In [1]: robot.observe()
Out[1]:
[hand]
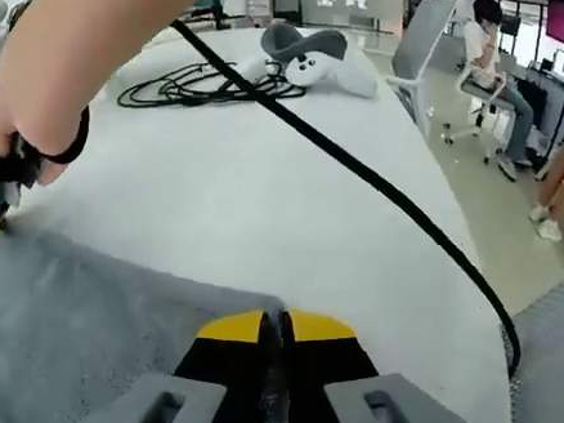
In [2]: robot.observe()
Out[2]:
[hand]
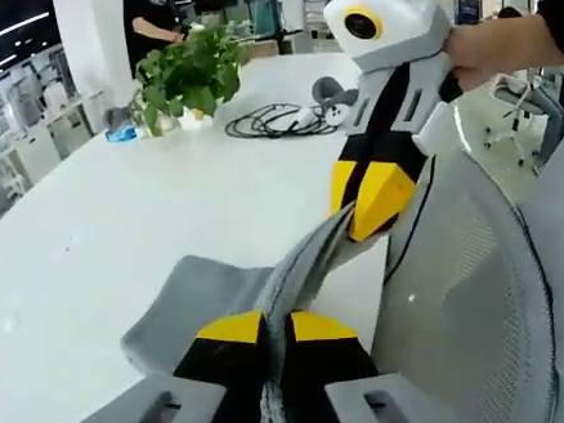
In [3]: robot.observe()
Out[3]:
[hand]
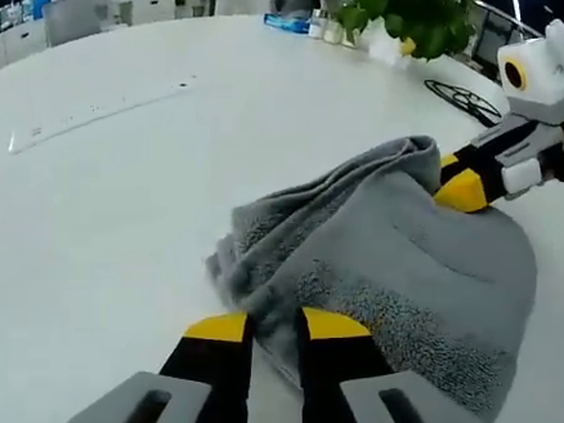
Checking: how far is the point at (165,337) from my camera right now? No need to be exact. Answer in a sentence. Looking through the camera, the point at (165,337) is about 120 mm away.
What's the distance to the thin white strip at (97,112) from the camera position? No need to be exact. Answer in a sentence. The range from the camera to the thin white strip at (97,112) is 246 mm.
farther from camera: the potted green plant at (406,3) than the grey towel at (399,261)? yes
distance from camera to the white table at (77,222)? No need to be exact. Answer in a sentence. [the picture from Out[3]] The white table at (77,222) has a depth from the camera of 152 mm.
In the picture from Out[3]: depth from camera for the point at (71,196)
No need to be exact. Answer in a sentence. The range from the camera to the point at (71,196) is 165 mm.
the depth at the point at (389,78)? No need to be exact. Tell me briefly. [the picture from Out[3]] The point at (389,78) sits 491 mm from the camera.
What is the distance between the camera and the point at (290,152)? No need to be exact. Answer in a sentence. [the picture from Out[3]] From the look of it, the point at (290,152) is 241 mm from the camera.
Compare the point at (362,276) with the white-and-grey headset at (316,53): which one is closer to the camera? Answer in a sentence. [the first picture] Of the two, the point at (362,276) and the white-and-grey headset at (316,53), the one nearest the camera is the point at (362,276).
